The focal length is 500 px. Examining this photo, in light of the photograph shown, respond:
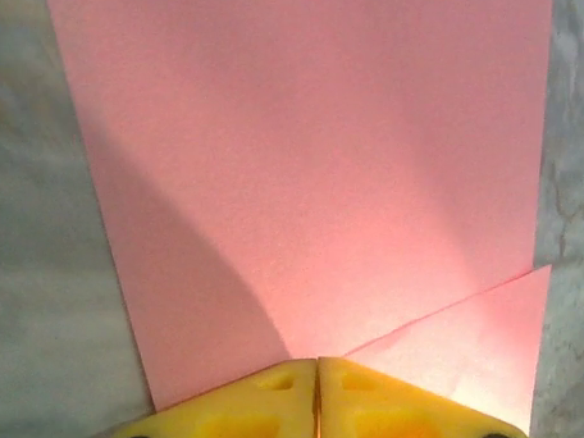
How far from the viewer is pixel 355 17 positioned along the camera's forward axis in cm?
8.4

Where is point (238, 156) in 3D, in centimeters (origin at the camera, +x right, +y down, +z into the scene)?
(-0.8, -0.9, 7.6)

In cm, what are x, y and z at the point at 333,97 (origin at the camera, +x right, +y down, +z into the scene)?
(0.7, -2.1, 8.5)

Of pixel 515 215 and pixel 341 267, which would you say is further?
pixel 515 215

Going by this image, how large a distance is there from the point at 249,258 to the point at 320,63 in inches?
1.34

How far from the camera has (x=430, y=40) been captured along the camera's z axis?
97 mm

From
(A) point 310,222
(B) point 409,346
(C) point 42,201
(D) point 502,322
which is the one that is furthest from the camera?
(D) point 502,322

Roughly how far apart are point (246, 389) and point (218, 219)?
2.6 centimetres

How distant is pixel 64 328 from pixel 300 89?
0.049 meters

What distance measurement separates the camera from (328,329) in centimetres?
9.6

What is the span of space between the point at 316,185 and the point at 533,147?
7.5 centimetres

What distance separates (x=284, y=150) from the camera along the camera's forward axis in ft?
0.267

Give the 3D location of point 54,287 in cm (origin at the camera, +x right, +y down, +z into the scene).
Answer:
(-3.0, 0.9, 6.5)

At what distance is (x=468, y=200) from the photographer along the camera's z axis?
4.55 inches

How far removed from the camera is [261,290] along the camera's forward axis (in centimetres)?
8.4

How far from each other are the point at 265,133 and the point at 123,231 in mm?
26

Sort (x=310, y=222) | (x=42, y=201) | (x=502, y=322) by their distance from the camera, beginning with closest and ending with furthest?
(x=42, y=201), (x=310, y=222), (x=502, y=322)

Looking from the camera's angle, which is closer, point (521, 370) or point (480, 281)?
point (480, 281)

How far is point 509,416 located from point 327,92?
12.1 centimetres

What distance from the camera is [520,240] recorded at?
0.443 ft

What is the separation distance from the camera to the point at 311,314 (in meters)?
0.093

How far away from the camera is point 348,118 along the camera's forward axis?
0.088 meters
